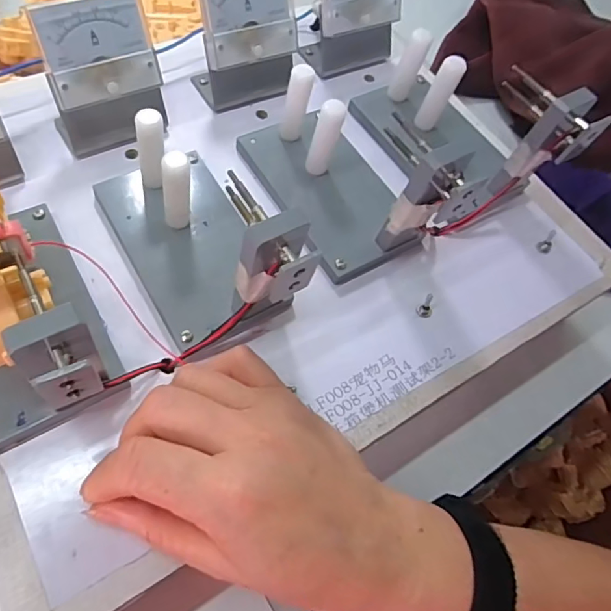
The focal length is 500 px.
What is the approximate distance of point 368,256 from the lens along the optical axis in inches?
11.87

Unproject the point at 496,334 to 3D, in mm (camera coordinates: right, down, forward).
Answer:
(110, 16, 307)

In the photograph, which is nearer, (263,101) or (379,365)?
(379,365)

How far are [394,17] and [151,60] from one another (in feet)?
0.632

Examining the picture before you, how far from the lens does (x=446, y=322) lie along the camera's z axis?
30.5cm

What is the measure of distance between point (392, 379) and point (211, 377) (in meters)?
0.107

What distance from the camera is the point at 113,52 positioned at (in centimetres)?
28.0

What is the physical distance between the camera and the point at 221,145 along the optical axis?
332mm

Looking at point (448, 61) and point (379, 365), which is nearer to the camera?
point (379, 365)

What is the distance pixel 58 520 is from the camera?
212mm

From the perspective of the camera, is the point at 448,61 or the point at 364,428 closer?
the point at 364,428

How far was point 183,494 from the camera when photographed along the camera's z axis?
7.12 inches

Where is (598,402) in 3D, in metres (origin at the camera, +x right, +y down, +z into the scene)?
(0.612, 0.202, 1.137)

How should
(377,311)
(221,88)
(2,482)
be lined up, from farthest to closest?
(221,88) > (377,311) > (2,482)

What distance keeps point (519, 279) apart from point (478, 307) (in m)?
0.040

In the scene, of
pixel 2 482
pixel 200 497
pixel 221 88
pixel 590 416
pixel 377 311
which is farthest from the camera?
pixel 590 416

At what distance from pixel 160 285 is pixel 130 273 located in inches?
0.89

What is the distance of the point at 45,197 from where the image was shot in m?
0.281

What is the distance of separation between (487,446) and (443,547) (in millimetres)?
143

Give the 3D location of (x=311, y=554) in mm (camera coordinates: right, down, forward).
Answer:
(1, 92, 191)

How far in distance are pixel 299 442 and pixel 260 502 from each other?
0.111 ft

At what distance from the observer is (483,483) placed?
0.352 metres

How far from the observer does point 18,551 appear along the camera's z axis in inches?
8.02
